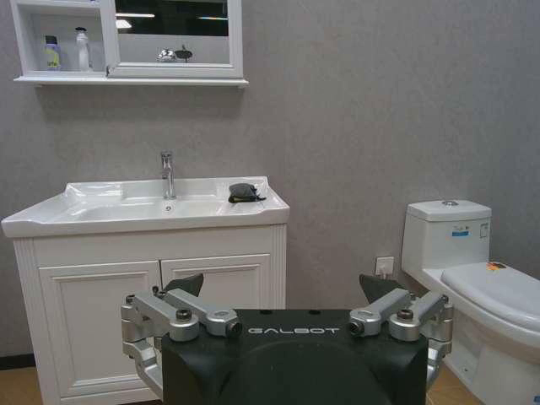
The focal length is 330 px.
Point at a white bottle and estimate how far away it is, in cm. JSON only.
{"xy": [85, 61], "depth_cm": 116.0}
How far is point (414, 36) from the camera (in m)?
1.39
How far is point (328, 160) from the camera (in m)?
1.46
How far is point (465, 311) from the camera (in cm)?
119.2
